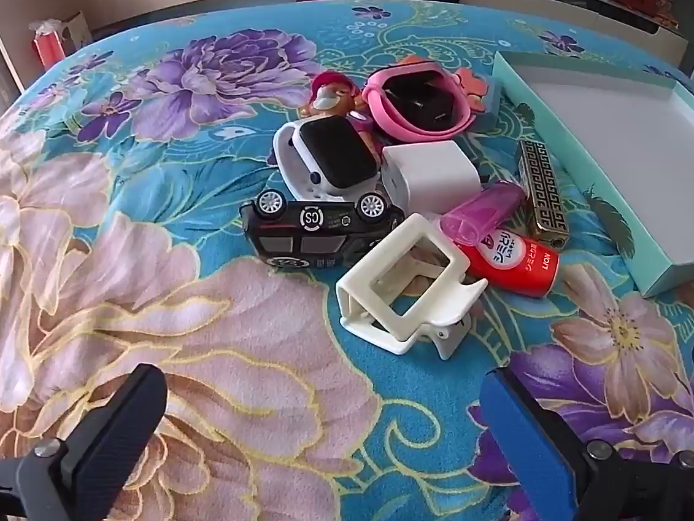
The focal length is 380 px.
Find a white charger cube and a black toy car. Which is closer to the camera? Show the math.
White charger cube: pixel (424, 177), depth: about 18.0 cm
Black toy car: pixel (288, 232), depth: about 15.9 cm
Depths: 15.9 < 18.0
Closer: black toy car
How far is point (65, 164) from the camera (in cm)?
24.6
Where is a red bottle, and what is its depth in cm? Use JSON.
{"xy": [513, 263], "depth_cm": 15.5}
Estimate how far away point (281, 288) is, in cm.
17.2
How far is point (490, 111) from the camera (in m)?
0.229
